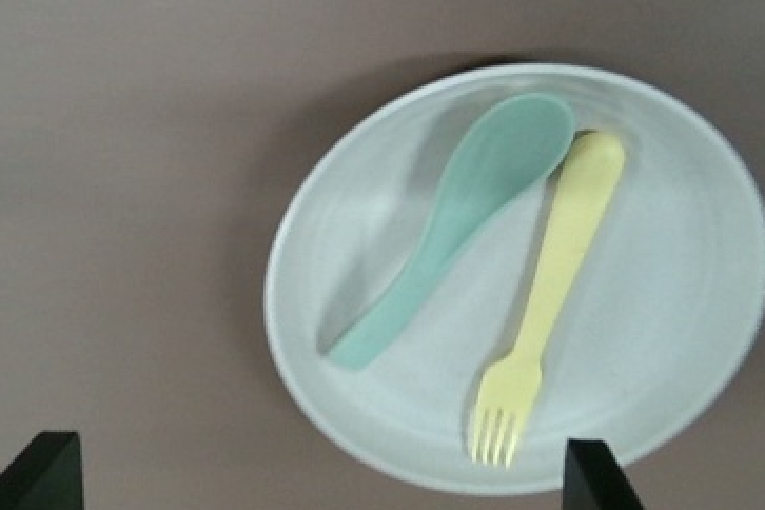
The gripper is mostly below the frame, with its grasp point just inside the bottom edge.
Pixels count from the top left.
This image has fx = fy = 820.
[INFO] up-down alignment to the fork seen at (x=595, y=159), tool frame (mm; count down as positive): -56
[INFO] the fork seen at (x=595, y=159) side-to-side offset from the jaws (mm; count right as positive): 96
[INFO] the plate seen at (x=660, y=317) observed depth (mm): 354
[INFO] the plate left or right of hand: right
